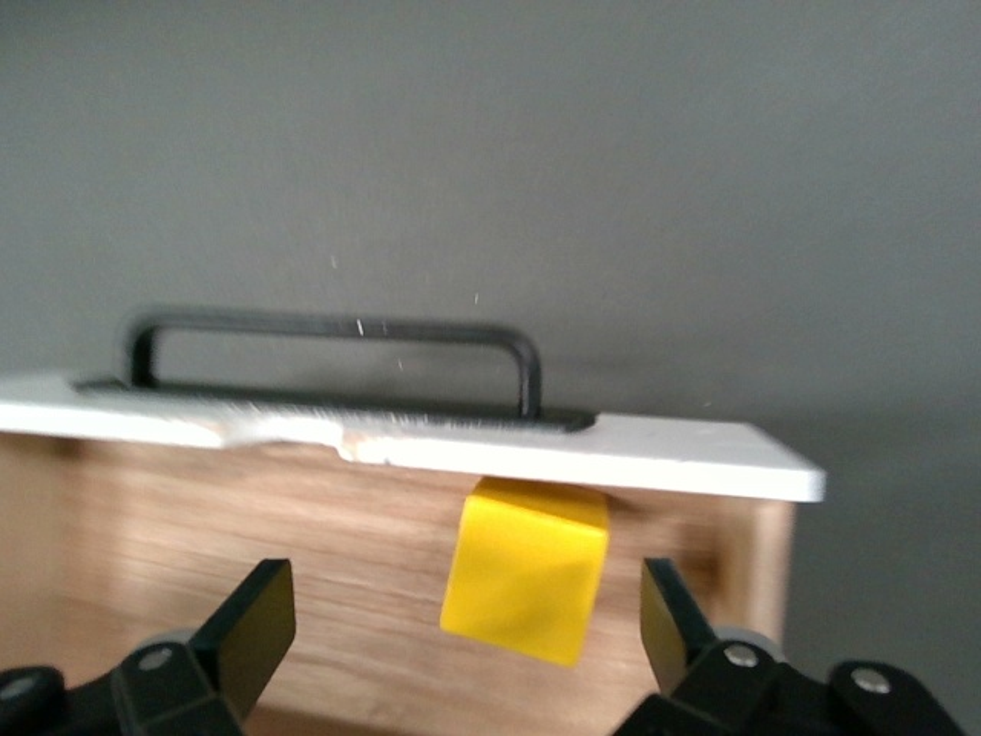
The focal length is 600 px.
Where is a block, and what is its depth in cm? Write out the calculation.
Pixel: (524, 568)
Opposite edges: (454, 552), (600, 583)
Apparent size = √((600 - 454)² + (583 - 552)²) = 149 px
Physical size ≈ 4.9 cm
Distance from the camera = focal length · physical size / apparent size = 600 · 4.9 / 149 = 19.7 cm
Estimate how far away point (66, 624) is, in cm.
28.1
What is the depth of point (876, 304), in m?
0.328
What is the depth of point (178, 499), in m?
0.268
